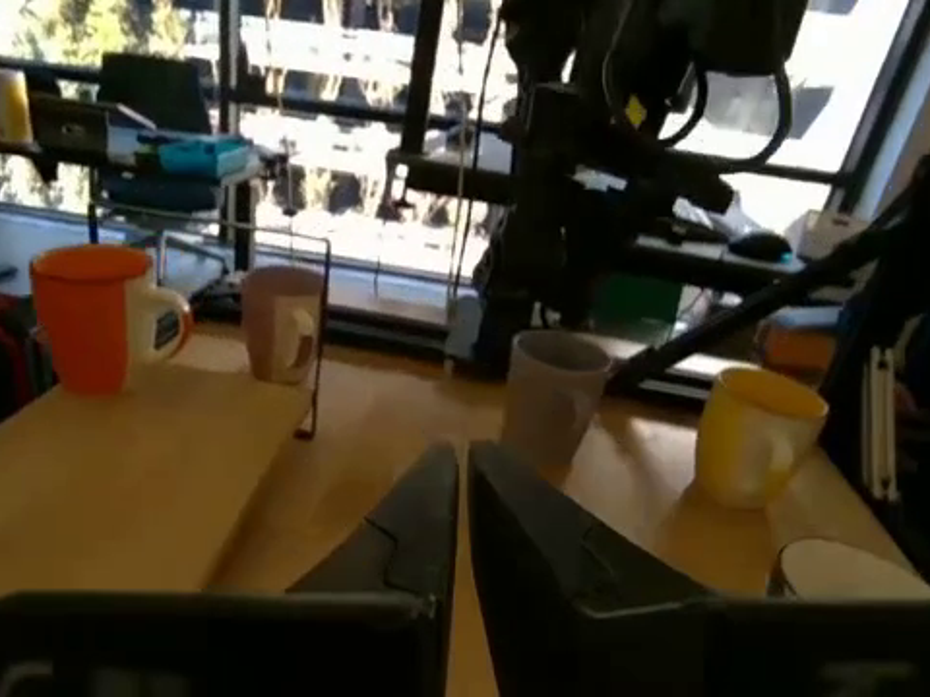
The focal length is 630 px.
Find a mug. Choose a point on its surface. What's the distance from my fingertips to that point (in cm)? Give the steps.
Where the fingertips would meet: at (457, 464), depth ≈ 11.0 cm
Mug: at (97, 299), depth ≈ 44.9 cm
Ahead = object depth − fingertip depth = 44.9 − 11.0 = 33.9 cm
Right of the fingertips ≈ -22.7 cm
Down from the fingertips ≈ -5.9 cm
Straight-line distance = √(ahead² + right² + down²) = √(33.9² + (-22.7)² + (-5.9)²) = 41.2 cm
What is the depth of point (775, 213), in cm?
320.7
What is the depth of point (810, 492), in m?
0.58
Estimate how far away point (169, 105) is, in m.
2.85
